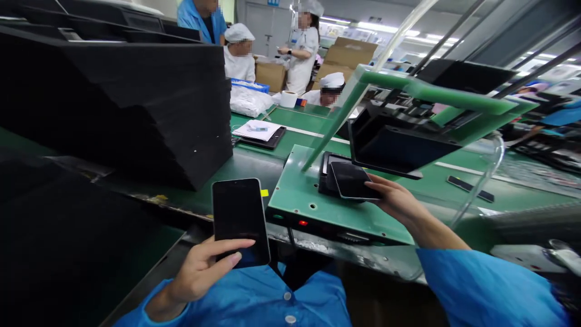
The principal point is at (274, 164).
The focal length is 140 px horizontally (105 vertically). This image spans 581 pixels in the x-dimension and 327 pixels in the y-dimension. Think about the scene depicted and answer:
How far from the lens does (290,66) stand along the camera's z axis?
175.0cm

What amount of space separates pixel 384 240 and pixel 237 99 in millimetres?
943

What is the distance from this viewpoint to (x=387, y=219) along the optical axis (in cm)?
30.3

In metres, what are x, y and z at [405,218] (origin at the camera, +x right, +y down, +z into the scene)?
(0.227, 0.125, 0.245)

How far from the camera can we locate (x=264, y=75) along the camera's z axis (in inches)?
63.49

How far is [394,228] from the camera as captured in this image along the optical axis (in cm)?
29.3

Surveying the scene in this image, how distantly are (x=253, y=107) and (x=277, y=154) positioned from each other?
1.327 feet

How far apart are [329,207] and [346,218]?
0.04 m

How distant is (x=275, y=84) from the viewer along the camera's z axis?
1719 mm

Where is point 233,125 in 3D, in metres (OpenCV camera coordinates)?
(-0.208, -0.255, 0.706)

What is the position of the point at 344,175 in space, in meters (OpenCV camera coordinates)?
(0.173, 0.038, 0.352)

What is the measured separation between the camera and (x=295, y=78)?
1.80 metres

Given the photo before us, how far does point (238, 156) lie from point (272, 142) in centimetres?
17.6

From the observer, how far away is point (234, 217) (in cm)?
21.6

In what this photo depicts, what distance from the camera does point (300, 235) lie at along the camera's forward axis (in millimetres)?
361

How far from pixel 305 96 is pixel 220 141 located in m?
1.32

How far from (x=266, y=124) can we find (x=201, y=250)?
69.4 centimetres

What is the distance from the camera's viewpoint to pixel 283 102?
1.04 meters
